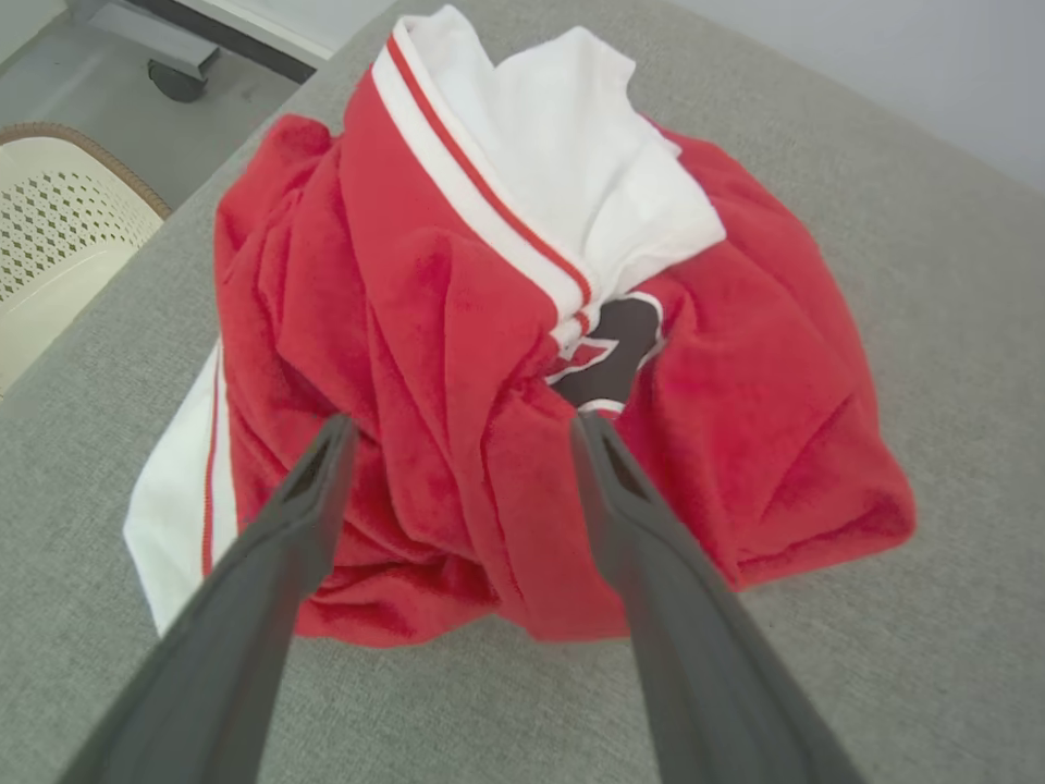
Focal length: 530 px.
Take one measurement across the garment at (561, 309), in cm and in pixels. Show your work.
Actual span ≈ 22.6 cm
Edges: (162, 439), (806, 231)
Span in the image = √((806 − 162)² + (439 − 231)²) = 677 px
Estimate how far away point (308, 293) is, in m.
0.145
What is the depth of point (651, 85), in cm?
24.6
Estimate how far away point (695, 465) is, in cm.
13.6
